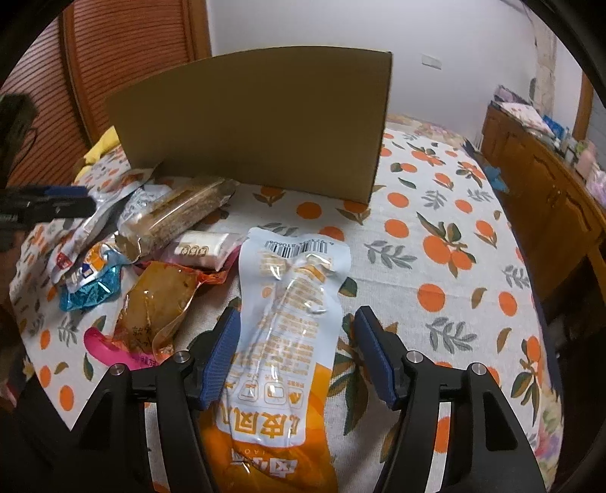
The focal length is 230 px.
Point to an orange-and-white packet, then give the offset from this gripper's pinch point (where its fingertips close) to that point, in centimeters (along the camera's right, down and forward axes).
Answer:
(288, 322), offset (-0.5, -0.3, -2.1)

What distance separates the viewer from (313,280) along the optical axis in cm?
12.3

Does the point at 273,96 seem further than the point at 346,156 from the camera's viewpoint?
No

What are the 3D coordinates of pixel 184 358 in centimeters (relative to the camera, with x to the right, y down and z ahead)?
(-4.1, 3.9, 7.1)

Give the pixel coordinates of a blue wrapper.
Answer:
(95, 288)

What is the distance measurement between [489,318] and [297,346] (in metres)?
0.130

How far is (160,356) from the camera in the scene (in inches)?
3.61

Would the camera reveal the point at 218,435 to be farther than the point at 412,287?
No

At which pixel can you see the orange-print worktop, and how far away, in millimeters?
(436, 243), 156 millimeters

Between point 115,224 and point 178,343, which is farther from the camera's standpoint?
point 115,224

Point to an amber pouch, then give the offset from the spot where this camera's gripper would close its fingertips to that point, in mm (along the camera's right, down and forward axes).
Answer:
(152, 303), offset (-73, -11, -32)

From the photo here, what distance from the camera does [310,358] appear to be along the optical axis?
10.2cm

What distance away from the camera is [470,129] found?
4.693 ft

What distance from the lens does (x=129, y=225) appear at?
0.474 feet

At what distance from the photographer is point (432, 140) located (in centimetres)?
28.5

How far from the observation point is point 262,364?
9.3cm

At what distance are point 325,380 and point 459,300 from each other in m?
0.100

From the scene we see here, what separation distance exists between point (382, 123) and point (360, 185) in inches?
2.17

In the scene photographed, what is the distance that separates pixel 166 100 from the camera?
5.94 inches

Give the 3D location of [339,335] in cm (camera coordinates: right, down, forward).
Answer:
(2.3, 4.5, 11.7)

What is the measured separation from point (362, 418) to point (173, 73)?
26.2 centimetres
